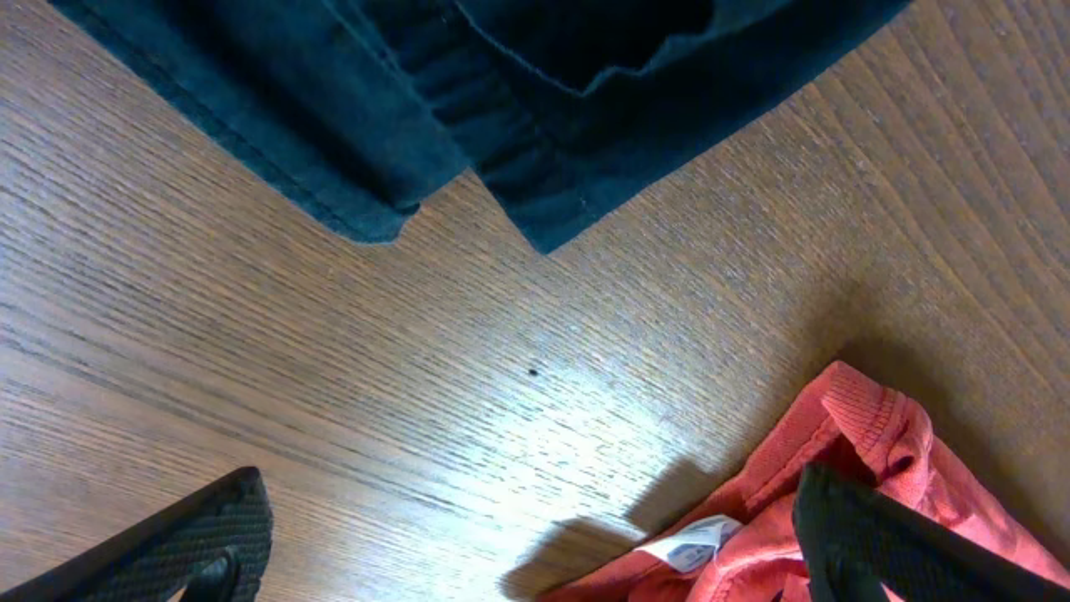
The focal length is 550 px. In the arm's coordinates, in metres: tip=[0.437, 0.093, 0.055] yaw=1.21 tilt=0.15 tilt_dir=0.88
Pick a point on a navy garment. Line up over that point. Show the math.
Navy garment: at (365, 94)
Where the gripper would land: (500, 313)
Error right in the picture ≈ -0.024 m
Error up in the picture ≈ 0.063 m
Picture right, in the arm's axes = (cos(yaw), sin(yaw)) = (cos(1.21), sin(1.21)) = (0.353, 0.936)
Picture up, in the arm's axes = (-sin(yaw), cos(yaw)) = (-0.936, 0.353)
Move = error right · picture right + error up · picture up = -0.024 · (0.353, 0.936) + 0.063 · (-0.936, 0.353) = (-0.067, 0.000) m
New position = tip + move = (0.437, 0.093) + (-0.067, 0.000) = (0.370, 0.093) m
Length of the move = √((-0.067)² + 0.000²) = 0.067 m
Lined up before the move (within 0.02 m)? 0.067 ≥ 0.02, so no
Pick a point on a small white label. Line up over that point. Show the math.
Small white label: at (686, 550)
Where the gripper would land: (500, 313)
Error right in the picture ≈ 0.066 m
Error up in the picture ≈ -0.104 m
Picture right, in the arm's axes = (cos(yaw), sin(yaw)) = (cos(1.21), sin(1.21)) = (0.353, 0.936)
Picture up, in the arm's axes = (-sin(yaw), cos(yaw)) = (-0.936, 0.353)
Move = error right · picture right + error up · picture up = 0.066 · (0.353, 0.936) + (-0.104) · (-0.936, 0.353) = (0.121, 0.025) m
New position = tip + move = (0.437, 0.093) + (0.121, 0.025) = (0.558, 0.118) m
Length of the move = √(0.121² + 0.025²) = 0.124 m
Lined up before the move (within 0.02 m)? 0.124 ≥ 0.02, so no
